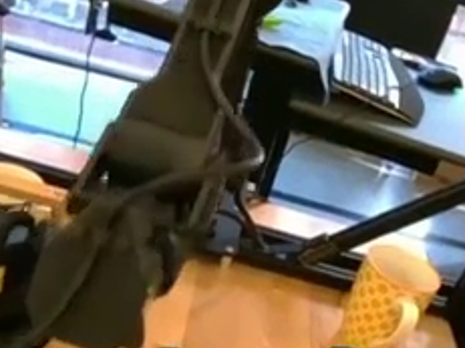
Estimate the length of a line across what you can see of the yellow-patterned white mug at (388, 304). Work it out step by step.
True span ≈ 8.1 cm
Endpoints: (350, 288), (419, 318)
Apparent span = √((419 − 350)² + (318 − 288)²) = 75 px
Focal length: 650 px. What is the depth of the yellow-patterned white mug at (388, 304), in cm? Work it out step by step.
Depth = focal length × true span / apparent span = 650 × 8.1 / 75 = 70.2 cm
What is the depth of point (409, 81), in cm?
143.6
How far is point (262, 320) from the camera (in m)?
0.755
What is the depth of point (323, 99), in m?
1.240
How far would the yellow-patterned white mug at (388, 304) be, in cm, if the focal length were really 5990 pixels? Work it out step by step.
Depth = focal length × true span / apparent span = 5990 × 8.1 / 75 = 646.9 cm
